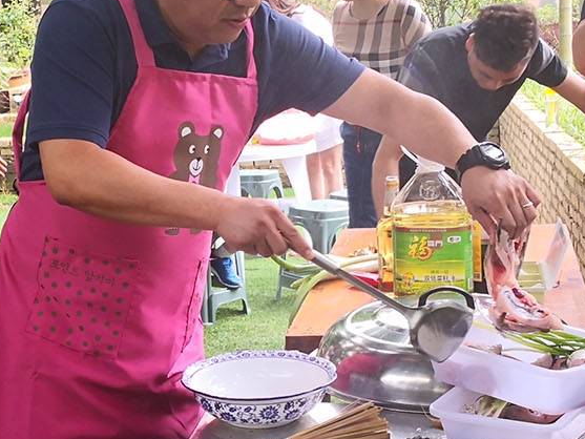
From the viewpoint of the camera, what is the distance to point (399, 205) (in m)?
3.10

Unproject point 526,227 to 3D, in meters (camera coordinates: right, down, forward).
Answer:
(0.45, 0.02, 2.36)

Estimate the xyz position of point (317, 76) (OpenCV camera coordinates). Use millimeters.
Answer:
(50, -306, 2531)

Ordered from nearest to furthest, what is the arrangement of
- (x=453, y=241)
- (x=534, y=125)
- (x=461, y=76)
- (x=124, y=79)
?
(x=124, y=79)
(x=453, y=241)
(x=461, y=76)
(x=534, y=125)

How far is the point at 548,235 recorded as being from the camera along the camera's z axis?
4483mm

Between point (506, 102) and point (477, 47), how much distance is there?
59cm

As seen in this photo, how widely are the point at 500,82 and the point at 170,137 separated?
2.55m

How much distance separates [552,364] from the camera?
214 centimetres

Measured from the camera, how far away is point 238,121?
2396 mm

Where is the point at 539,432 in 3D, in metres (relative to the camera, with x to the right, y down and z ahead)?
(0.40, 0.35, 1.99)

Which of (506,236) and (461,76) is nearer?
(506,236)

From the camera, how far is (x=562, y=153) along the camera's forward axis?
6.47 meters

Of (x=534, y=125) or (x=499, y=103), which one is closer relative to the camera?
(x=499, y=103)

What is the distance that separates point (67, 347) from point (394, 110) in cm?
87

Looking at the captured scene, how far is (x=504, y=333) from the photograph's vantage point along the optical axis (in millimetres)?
2236

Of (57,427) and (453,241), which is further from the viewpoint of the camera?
(453,241)

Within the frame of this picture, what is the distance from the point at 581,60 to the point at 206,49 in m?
1.90

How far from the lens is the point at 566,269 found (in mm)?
4316

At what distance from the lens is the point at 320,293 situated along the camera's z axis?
12.8 ft

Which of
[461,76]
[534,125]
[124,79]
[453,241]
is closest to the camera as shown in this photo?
[124,79]

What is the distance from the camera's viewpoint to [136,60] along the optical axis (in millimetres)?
2168

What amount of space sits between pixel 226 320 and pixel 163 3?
15.0 ft

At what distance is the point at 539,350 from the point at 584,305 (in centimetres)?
162
